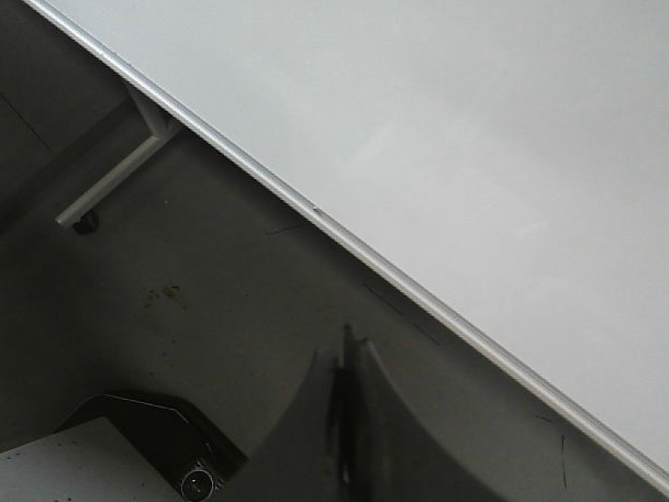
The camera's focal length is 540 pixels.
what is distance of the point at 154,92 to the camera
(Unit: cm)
Estimated at 51.5 centimetres.
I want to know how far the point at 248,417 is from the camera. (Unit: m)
I'd estimate 1.017 metres.
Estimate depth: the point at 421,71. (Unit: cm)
35.7 centimetres.
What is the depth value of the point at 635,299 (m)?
About 0.342 metres from the camera.
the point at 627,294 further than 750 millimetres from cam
no
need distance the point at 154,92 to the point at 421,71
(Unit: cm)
Approximately 28.0 centimetres.
